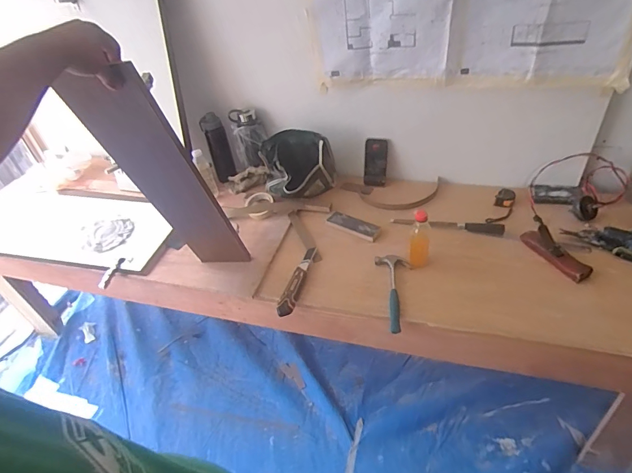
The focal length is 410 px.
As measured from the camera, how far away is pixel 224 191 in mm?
1519

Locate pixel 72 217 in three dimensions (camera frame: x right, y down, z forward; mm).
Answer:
(-876, -68, 1472)

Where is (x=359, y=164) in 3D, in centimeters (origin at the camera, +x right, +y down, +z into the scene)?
(15.6, -25.9, 147.5)

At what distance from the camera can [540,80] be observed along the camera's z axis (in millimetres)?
1092

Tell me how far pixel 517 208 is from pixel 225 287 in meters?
0.91

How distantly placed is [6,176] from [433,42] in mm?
1879

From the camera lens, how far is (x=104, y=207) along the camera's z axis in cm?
149.2

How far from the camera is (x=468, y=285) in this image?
1078 millimetres

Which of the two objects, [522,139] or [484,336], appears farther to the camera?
[522,139]

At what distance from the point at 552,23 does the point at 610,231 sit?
1.828 feet

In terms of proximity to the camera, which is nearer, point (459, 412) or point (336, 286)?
point (336, 286)

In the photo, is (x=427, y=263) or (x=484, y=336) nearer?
(x=484, y=336)

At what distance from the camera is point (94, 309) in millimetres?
2024

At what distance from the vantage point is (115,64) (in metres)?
0.65

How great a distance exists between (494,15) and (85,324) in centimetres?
206.4

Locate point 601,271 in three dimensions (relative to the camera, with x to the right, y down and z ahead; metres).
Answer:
(0.721, 0.089, 1.036)

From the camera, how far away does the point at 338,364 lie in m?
1.62

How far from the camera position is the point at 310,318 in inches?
44.22

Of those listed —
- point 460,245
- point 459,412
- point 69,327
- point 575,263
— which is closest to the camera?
point 575,263

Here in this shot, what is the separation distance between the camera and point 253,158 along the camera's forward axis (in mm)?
1520

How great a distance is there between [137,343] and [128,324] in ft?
0.40

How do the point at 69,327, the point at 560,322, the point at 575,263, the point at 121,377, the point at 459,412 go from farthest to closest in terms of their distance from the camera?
the point at 69,327 → the point at 121,377 → the point at 459,412 → the point at 575,263 → the point at 560,322

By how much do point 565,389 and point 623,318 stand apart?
61.2cm
